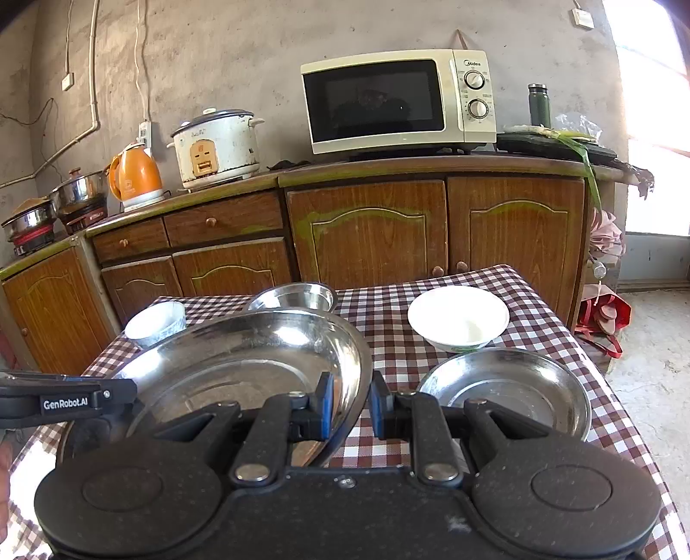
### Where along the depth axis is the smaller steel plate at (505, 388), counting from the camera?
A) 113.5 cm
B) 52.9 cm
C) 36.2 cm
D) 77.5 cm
C)

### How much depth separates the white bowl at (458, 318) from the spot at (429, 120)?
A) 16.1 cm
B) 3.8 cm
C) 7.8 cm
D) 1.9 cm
A)

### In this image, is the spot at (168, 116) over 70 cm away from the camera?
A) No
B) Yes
B)

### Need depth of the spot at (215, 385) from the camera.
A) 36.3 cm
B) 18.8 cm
B)

